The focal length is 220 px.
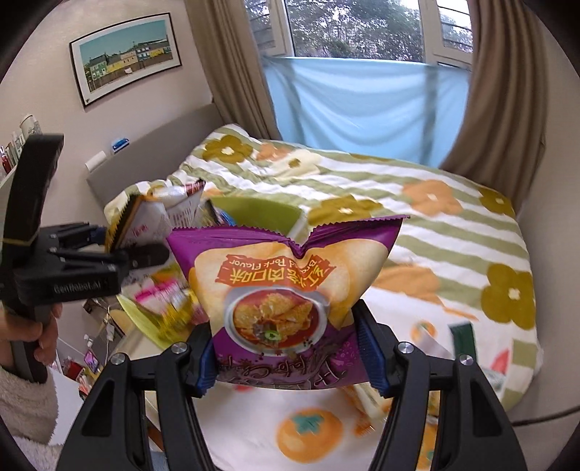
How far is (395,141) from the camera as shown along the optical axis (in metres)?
1.098

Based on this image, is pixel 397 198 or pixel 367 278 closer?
pixel 367 278

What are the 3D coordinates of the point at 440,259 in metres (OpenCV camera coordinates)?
(0.453, 0.038, 0.556)

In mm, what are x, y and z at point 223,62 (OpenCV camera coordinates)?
(-444, -1227, 1046)

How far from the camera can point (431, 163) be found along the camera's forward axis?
3.498 ft

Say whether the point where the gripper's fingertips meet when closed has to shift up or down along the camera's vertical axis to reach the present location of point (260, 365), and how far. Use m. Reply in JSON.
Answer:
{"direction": "down", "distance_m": 0.019}

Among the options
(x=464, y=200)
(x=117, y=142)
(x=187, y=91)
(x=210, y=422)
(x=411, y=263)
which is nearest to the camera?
(x=210, y=422)

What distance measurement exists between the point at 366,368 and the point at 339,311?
30 millimetres

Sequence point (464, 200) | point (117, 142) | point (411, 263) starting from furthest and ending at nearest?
point (117, 142)
point (464, 200)
point (411, 263)

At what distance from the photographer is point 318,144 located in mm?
1374

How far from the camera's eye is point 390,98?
3.078 ft

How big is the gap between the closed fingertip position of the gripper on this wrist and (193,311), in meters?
0.195

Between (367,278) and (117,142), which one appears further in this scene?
(117,142)

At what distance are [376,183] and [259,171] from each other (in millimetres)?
563

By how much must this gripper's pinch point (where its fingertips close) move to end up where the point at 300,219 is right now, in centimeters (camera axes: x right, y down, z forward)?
(1.5, -7.8, 20.3)

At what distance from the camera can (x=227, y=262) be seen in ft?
0.335

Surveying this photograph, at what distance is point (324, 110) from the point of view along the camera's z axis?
3.909 feet

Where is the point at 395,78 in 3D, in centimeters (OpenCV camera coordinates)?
(57.2, -91.4, 84.3)

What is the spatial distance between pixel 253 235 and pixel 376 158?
3.389ft

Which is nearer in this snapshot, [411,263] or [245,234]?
[245,234]

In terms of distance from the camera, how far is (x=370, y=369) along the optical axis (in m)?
0.079

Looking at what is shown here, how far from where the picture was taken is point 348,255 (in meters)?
0.102

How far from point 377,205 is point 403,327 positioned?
1.822 ft

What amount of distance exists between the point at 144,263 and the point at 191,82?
1597 millimetres

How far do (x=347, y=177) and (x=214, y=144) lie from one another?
0.772 m

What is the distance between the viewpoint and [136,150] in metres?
0.919

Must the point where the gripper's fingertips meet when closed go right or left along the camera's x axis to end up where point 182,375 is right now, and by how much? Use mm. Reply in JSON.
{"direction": "left", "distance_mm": 40}
